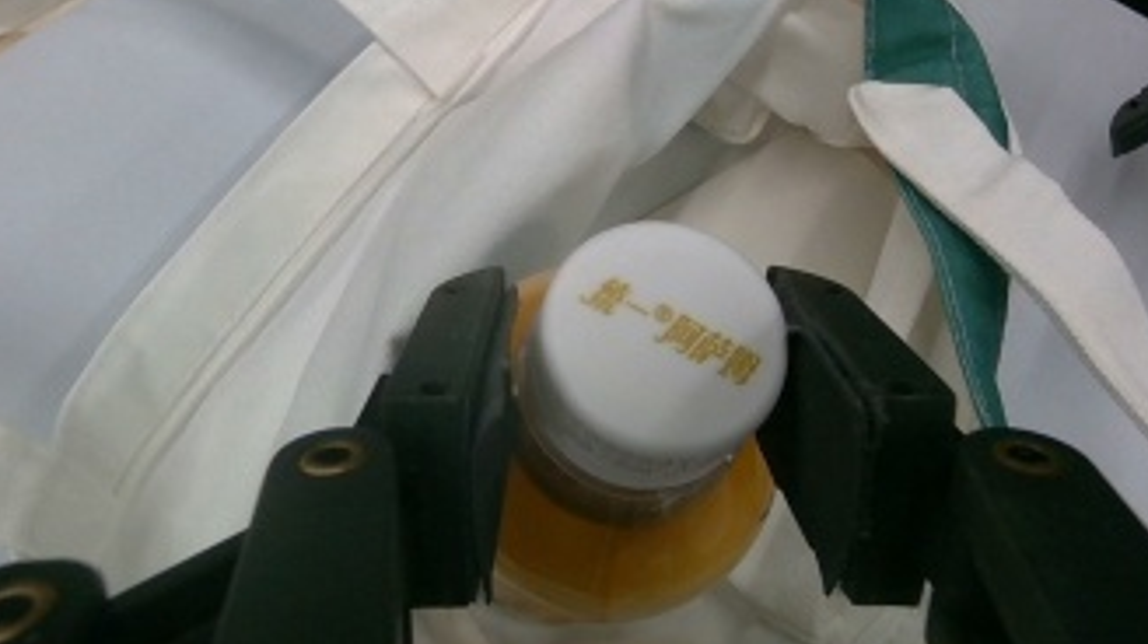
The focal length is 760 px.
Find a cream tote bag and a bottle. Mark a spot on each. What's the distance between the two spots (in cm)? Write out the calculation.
Cream tote bag: at (691, 57), depth ≈ 22.2 cm
Bottle: at (631, 512), depth ≈ 9.0 cm
Gap across the image ≈ 9.8 cm
Depth gap = 22.2 − 9.0 = 13.2 cm
Distance = √(gap across the image² + depth gap²) = √(9.8² + 13.2²) = 16.4 cm
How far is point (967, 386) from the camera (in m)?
0.165
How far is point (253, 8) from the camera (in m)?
0.307
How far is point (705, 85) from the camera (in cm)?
23.1
